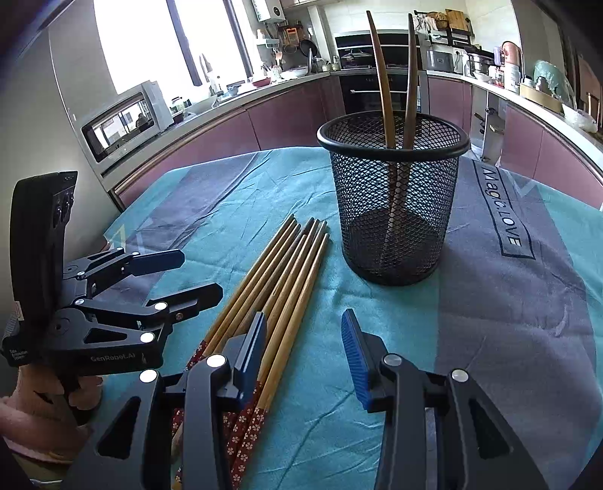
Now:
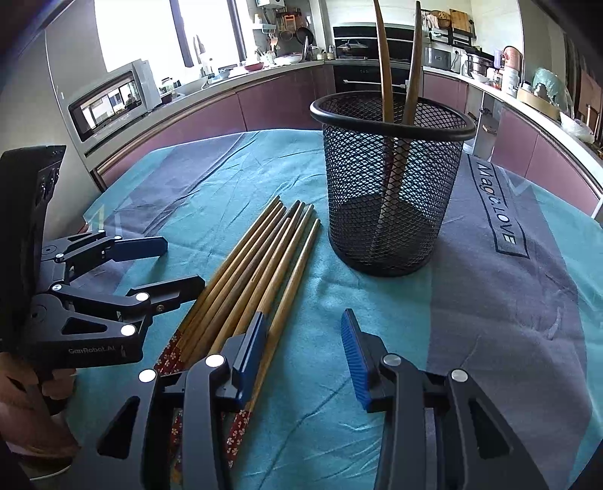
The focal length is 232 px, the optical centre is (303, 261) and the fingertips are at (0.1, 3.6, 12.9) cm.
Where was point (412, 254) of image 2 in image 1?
[420, 263]
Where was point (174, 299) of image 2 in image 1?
[192, 306]
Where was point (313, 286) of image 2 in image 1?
[329, 298]
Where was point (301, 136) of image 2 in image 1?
[313, 153]
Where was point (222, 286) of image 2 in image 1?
[244, 300]
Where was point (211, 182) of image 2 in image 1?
[229, 202]
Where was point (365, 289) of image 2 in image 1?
[376, 298]
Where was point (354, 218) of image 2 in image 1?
[363, 233]
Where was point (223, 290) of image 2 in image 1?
[245, 303]
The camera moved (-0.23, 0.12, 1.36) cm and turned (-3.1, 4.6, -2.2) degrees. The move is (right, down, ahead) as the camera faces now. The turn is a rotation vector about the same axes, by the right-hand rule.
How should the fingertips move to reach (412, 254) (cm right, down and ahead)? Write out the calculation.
Same point in image 1: (420, 263)
Lens distortion: small
Corrected for the turn = (420, 263) rotated by (3.1, -4.6, 2.2) degrees = (398, 255)
Disparity in x = 398 - 412 = -14 px
Pixels from centre = 398 - 303 = 95 px
Depth = (focal length · move right - pixels from centre · move ahead) / disparity = (232 · (-0.23) - 95 · 1.36) / (-14) = (-53.36 - 129.2) / (-14) = -182.56 / (-14) = 13.0 cm
Right of the camera ≈ 6.7 cm
Down from the camera ≈ -0.4 cm
From the fingertips = (right, down, depth) - fingertips = (6.7, -0.4, 13.0) - (0.1, 3.6, 12.9) = (6.6, -4.0, 0.1) cm
Between the fingers? no
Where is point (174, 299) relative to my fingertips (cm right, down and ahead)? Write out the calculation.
Same point in image 1: (192, 306)
Lens distortion: too large to triangulate
Depth by eye ≈ 12.1 cm
Right of the camera ≈ -7.6 cm
Down from the camera ≈ 2.3 cm
From the fingertips = (right, down, depth) - fingertips = (-7.6, 2.3, 12.1) - (0.1, 3.6, 12.9) = (-7.7, -1.3, -0.8) cm
Between the fingers? no
